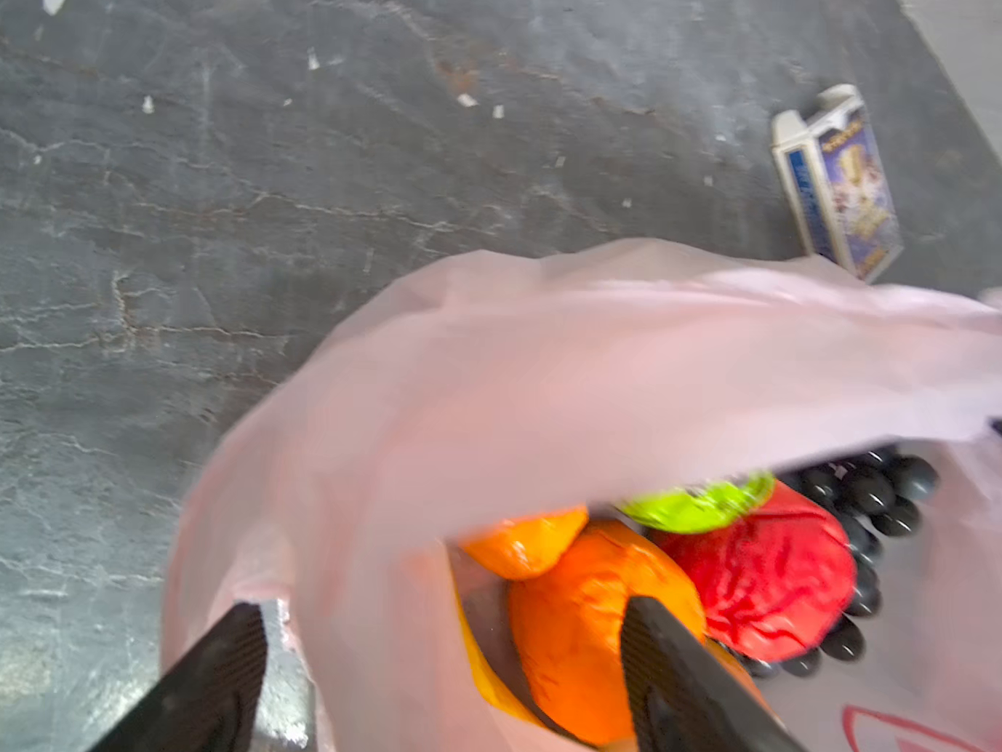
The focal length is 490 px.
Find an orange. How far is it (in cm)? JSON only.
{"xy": [570, 604], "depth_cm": 16.5}
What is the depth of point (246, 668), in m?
0.083
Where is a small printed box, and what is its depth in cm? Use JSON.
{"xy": [827, 149], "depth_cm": 26.0}
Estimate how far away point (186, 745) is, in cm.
6.6
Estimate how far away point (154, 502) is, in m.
0.144
